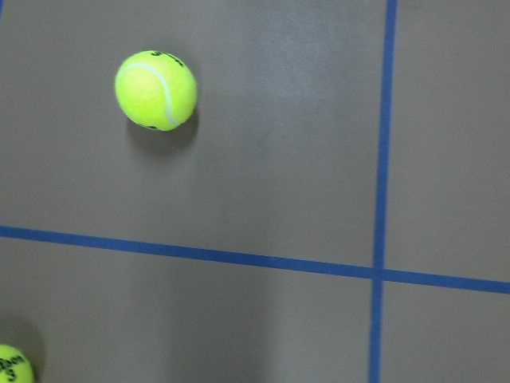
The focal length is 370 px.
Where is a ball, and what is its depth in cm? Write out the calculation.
Pixel: (154, 84)
Opposite edges: (115, 90), (196, 90)
Span in the image = 196 - 115 = 81 px
Actual span ≈ 6.8 cm
Distance from the camera = focal length · actual span / span in the image = 370 · 6.8 / 81 = 31.1 cm
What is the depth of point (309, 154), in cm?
34.9
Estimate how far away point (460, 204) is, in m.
0.338
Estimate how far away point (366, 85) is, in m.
0.355
